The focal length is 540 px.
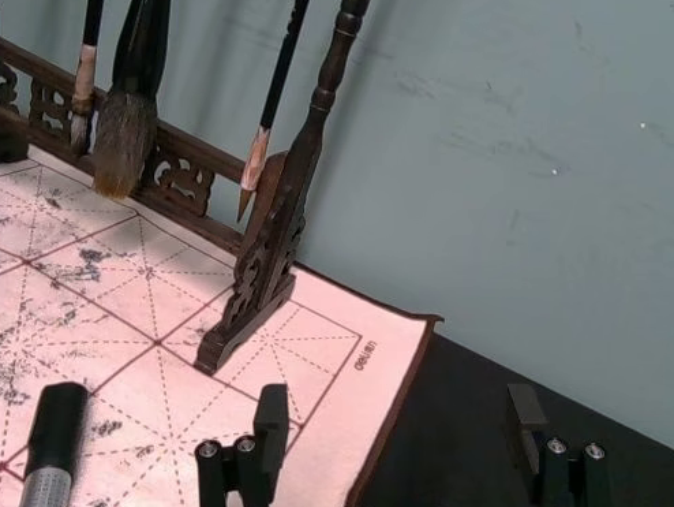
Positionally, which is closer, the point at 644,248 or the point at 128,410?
the point at 128,410

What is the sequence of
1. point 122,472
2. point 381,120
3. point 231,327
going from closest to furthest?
1. point 122,472
2. point 231,327
3. point 381,120

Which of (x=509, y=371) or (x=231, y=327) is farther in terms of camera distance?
(x=509, y=371)

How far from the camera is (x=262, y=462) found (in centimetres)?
13.7

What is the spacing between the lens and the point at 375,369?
363mm

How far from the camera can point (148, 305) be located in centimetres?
34.7

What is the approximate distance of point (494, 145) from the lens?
36.9 cm

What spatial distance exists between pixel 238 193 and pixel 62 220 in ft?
0.43

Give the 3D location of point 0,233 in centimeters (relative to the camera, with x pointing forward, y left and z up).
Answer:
(36.1, 21.8, 1.4)

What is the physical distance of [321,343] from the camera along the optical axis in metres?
0.37

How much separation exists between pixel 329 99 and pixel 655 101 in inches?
8.36

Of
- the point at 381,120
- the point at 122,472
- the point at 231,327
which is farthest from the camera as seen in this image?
the point at 381,120

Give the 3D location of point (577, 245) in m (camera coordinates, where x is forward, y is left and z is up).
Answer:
(0.373, -0.172, 0.006)

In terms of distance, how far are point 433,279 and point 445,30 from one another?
0.18 metres

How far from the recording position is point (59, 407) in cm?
24.9

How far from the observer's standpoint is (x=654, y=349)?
381 mm

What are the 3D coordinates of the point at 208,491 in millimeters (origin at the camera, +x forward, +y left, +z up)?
(130, 30, -56)

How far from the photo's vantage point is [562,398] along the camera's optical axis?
392 millimetres

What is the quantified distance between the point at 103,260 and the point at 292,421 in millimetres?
172

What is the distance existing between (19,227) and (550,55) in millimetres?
370

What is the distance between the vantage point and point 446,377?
375 millimetres

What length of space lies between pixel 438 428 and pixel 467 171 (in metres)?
0.18

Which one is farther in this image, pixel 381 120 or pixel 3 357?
pixel 381 120
